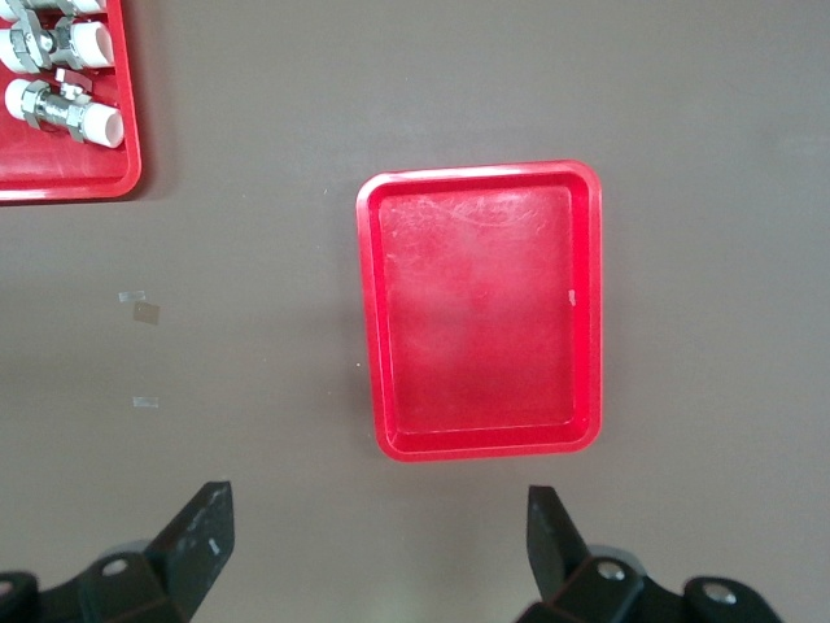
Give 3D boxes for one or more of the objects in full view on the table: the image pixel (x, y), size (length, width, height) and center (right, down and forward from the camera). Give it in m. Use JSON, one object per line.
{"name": "red plastic tray", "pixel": [481, 286], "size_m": [0.330, 0.262, 0.026], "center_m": [0.077, 0.006, 0.576]}

